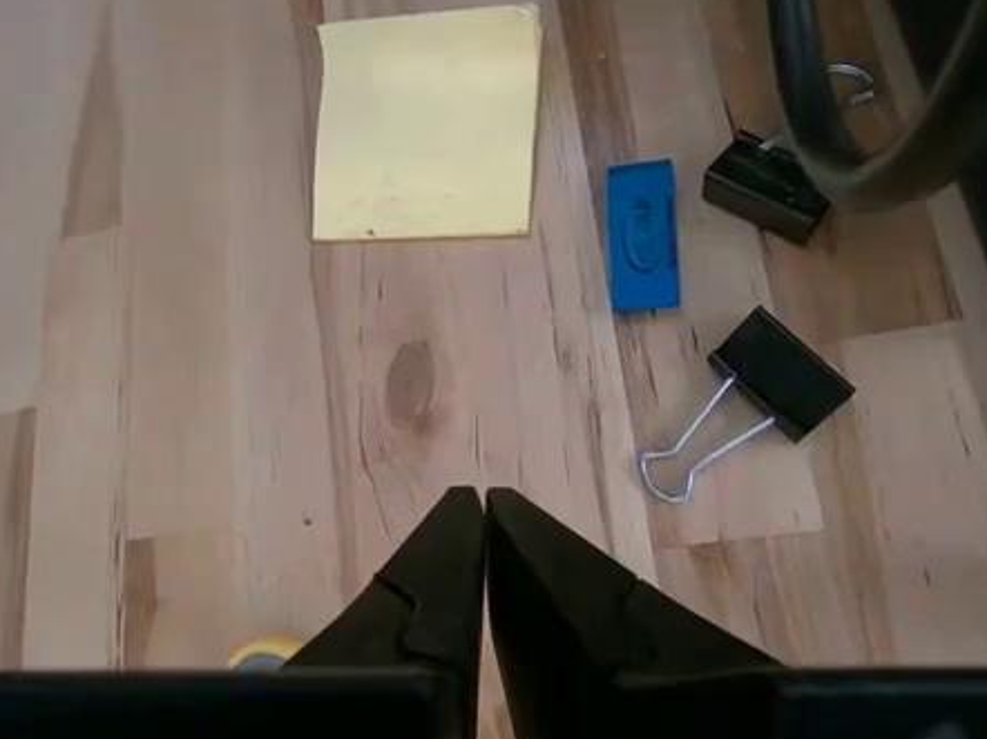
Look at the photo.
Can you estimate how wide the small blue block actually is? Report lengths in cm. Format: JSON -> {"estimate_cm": 1.8}
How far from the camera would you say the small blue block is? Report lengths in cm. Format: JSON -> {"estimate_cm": 21.0}
